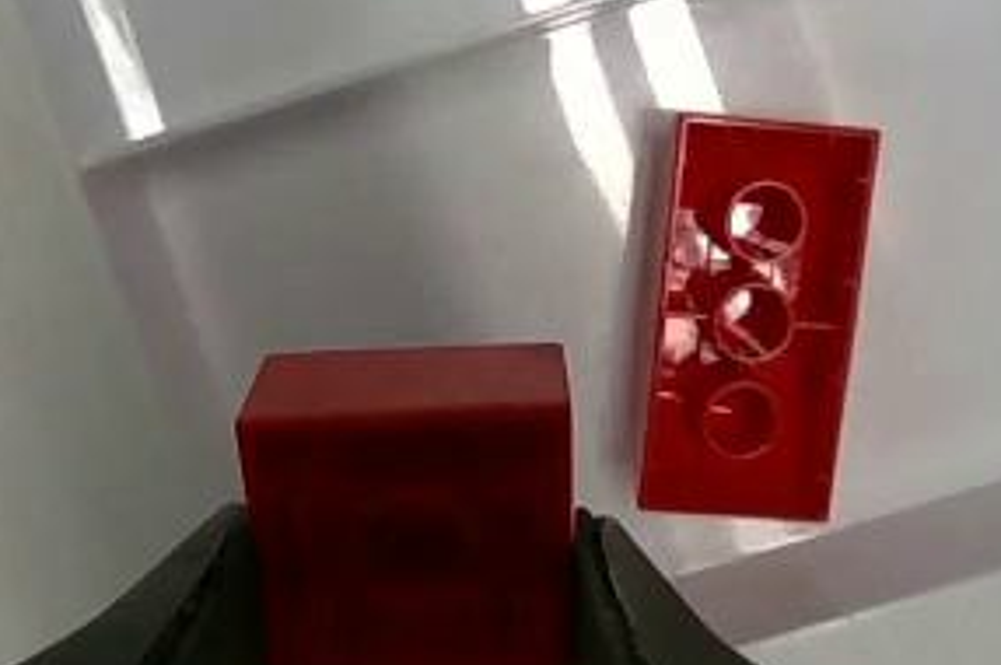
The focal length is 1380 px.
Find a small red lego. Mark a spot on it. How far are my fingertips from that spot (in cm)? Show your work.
Where the fingertips would meet: pixel (422, 548), depth ~ 14.9 cm
Small red lego: pixel (404, 470), depth ~ 13.8 cm
Forward = object depth - fingertip depth = 13.8 - 14.9 = -1.1 cm
Right of the fingertips ~ -0.1 cm
Down from the fingertips ~ -0.9 cm
Total distance = sqrt(forward**2 + right**2 + down**2) = sqrt((-1.1)**2 + (-0.1)**2 + (-0.9)**2) = 1.4 cm
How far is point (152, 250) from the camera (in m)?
0.237
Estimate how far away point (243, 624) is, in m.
0.128
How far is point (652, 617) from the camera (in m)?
0.112
